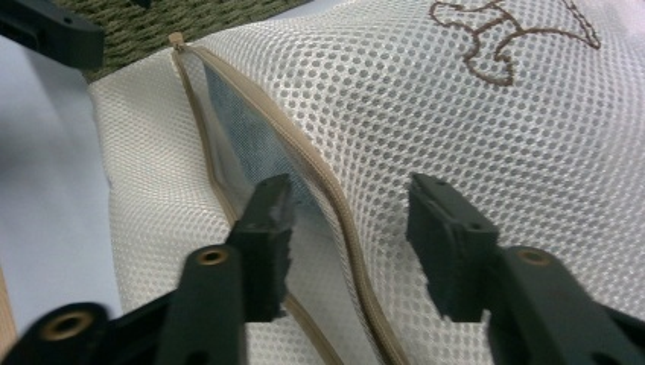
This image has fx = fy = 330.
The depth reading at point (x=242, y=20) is 335 mm.
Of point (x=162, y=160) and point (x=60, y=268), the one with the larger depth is point (x=162, y=160).
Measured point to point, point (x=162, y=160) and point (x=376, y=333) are 193 mm apart.
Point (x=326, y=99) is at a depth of 118 mm.
